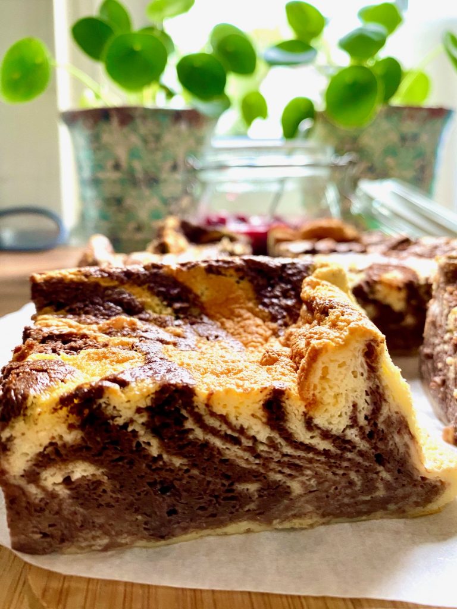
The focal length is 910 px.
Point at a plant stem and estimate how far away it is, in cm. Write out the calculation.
Location: (85, 81)
Endpoints: (53, 61), (115, 103)
Apparent size = sqrt((115 - 53)^2 + (103 - 61)^2) = 75 px
Real size ≈ 5.9 cm
Depth = focal length * real size / apparent size = 910 * 5.9 / 75 = 71.6 cm
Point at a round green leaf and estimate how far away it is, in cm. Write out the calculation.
Location: (352, 96)
Endpoints: (341, 126), (363, 66)
Apparent size = sqrt((363 - 341)^2 + (126 - 66)^2) = 64 px
Real size ≈ 4.8 cm
Depth = focal length * real size / apparent size = 910 * 4.8 / 64 = 68.2 cm
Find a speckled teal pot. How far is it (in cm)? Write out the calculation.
Location: (134, 168)
Endpoints: (80, 239), (166, 109)
Apparent size = sqrt((166 - 80)^2 + (239 - 109)^2) = 156 px
Real size ≈ 12.0 cm
Depth = focal length * real size / apparent size = 910 * 12.0 / 156 = 70.0 cm
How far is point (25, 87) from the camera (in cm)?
66.6
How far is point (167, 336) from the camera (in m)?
0.432
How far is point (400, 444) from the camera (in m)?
0.410
